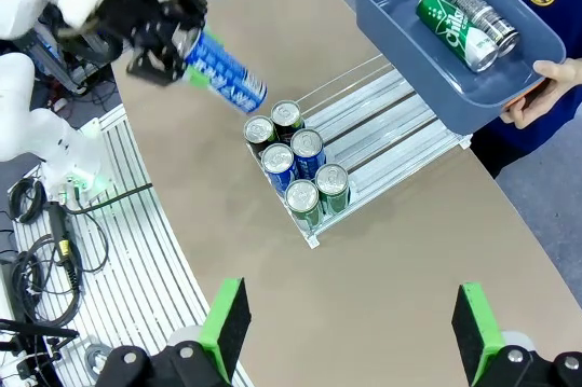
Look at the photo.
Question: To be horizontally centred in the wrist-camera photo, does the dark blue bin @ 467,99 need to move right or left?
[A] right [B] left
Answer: [B] left

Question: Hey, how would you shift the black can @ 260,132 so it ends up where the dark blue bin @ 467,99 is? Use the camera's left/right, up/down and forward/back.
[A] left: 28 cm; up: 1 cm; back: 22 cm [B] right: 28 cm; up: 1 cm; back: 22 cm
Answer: [B] right: 28 cm; up: 1 cm; back: 22 cm

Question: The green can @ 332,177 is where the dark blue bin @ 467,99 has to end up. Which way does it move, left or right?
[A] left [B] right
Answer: [A] left

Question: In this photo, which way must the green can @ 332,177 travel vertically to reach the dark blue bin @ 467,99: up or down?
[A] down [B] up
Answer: [B] up

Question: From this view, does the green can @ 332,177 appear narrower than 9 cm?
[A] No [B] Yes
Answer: [B] Yes

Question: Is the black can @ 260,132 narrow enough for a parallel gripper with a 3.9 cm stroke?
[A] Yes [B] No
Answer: [B] No

